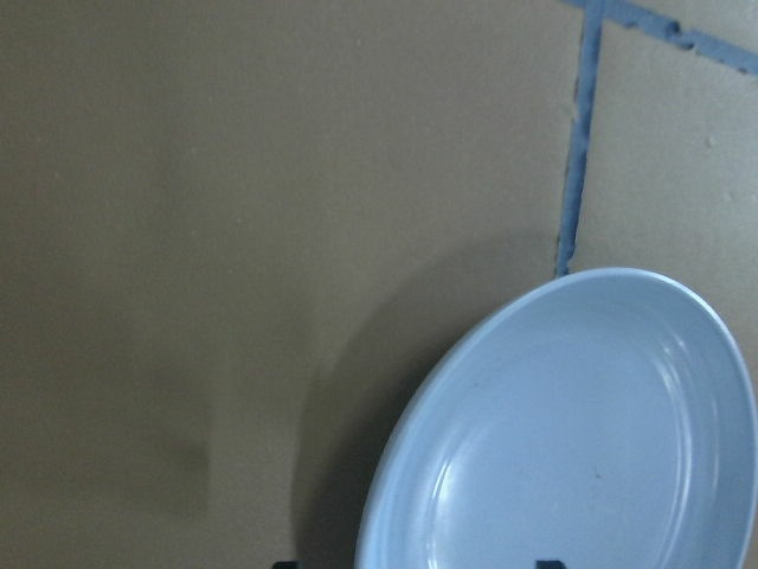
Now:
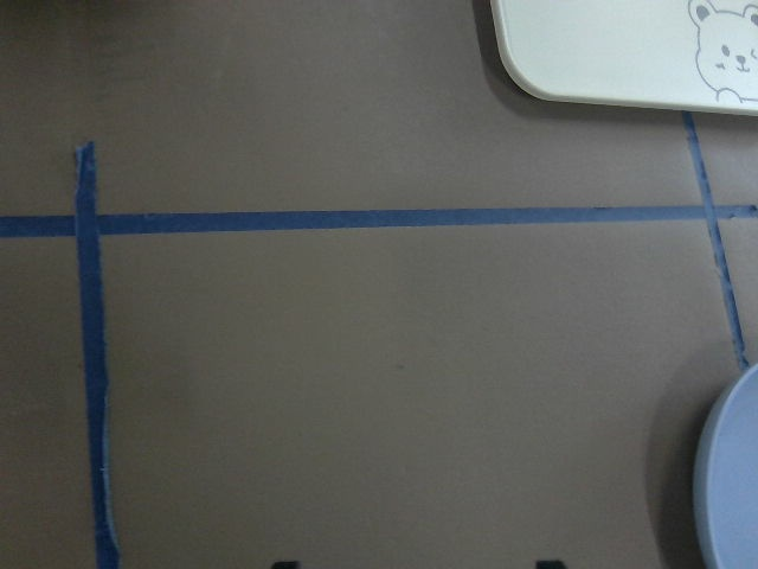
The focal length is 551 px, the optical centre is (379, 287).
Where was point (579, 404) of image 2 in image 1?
[190, 274]
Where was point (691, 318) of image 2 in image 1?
[492, 176]
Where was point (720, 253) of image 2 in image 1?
[588, 81]
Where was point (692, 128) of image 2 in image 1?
out of view
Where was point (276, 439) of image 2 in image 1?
out of view
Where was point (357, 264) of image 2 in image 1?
out of view
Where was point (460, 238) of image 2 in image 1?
out of view
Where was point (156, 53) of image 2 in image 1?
out of view
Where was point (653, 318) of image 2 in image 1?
[414, 154]
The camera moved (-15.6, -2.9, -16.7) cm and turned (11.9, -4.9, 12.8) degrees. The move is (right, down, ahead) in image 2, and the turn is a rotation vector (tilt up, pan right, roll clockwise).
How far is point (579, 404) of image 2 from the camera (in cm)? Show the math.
Same point in image 1: (190, 274)
Lens distortion: small
Without the rotation = (190, 274) rotated by (-11.9, 4.9, -12.8) degrees = (252, 425)
Shift in x = 252 - 579 = -327 px
Pixels from centre = 252 - 379 = -127 px
Depth = (focal length * move right - pixels from centre * move ahead) / shift = (551 * (-15.6) - (-127) * (-16.7)) / (-327) = (-8595.6 - 2120.9) / (-327) = -10716.5 / (-327) = 32.8 cm
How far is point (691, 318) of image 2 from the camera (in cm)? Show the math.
Same point in image 1: (492, 176)
Lens distortion: small
Without the rotation = (492, 176) rotated by (-11.9, 4.9, -12.8) degrees = (524, 263)
Shift in x = 524 - 691 = -167 px
Pixels from centre = 524 - 379 = 145 px
Depth = (focal length * move right - pixels from centre * move ahead) / shift = (551 * (-15.6) - 145 * (-16.7)) / (-167) = (-8595.6 - (-2421.5)) / (-167) = -6174.1 / (-167) = 37.0 cm
